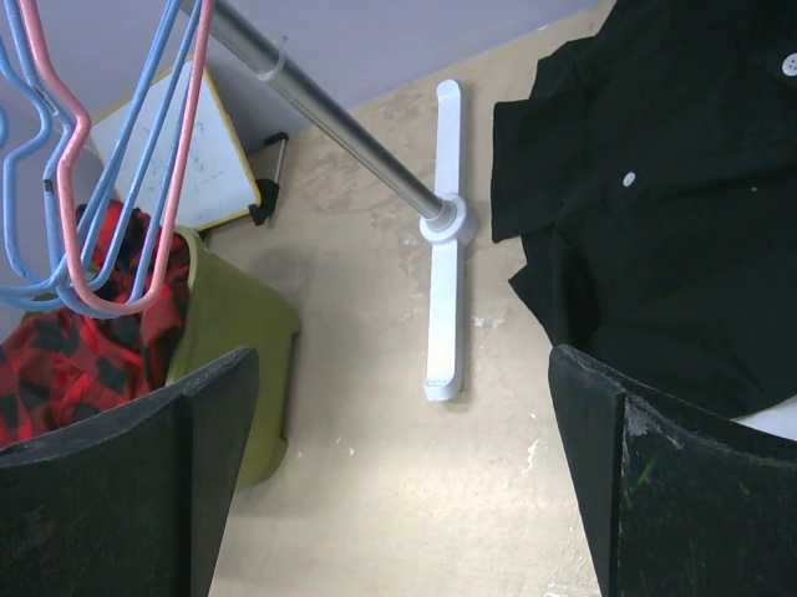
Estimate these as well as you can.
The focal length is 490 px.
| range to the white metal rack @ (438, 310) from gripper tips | 0.33 m. |
